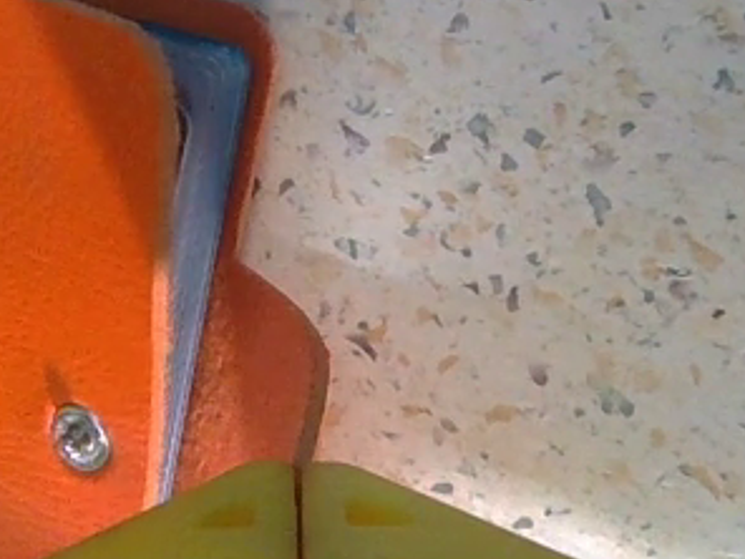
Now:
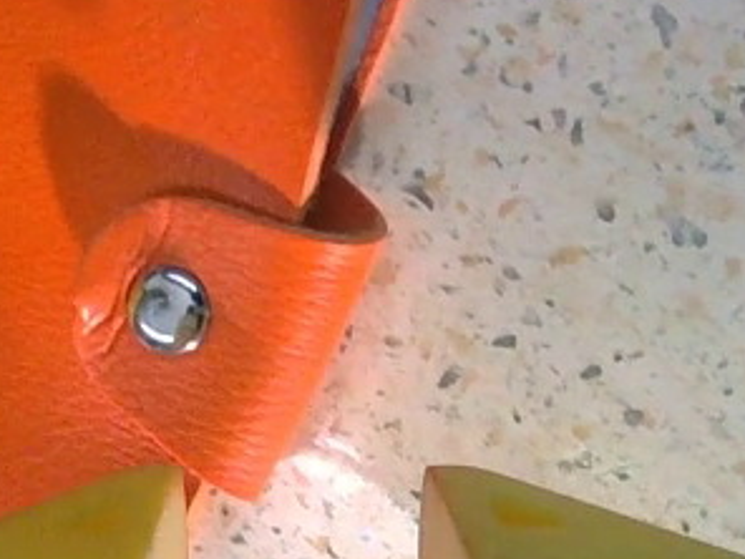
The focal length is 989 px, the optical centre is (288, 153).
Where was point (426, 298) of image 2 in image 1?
[369, 442]
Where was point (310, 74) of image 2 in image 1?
moved
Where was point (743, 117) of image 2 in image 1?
[671, 297]
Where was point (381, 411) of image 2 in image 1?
hidden
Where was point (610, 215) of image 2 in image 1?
[543, 379]
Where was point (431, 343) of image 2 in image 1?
hidden
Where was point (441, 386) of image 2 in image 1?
hidden
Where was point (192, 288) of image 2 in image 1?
moved
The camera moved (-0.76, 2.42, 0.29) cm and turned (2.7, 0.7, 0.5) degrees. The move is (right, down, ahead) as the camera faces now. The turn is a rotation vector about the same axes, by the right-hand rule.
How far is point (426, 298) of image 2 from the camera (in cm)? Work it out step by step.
In image 1: (369, 442)
Lens distortion: small
Corrected for the turn = (369, 442) rotated by (-2.7, -0.7, -0.5) degrees = (361, 492)
Shift in y = 492 - 298 = 194 px
Pixels from centre = 492 - 153 = 339 px
Depth = (focal length · move down - pixels from centre · move ahead) / shift = (989 · 2.42 - 339 · 0.29) / 194 = (2393.38 - 98.31) / 194 = 2295.07 / 194 = 11.8 cm
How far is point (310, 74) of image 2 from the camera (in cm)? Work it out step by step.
In image 1: it moved, so can't triangulate
Estimated depth ≈ 10.3 cm
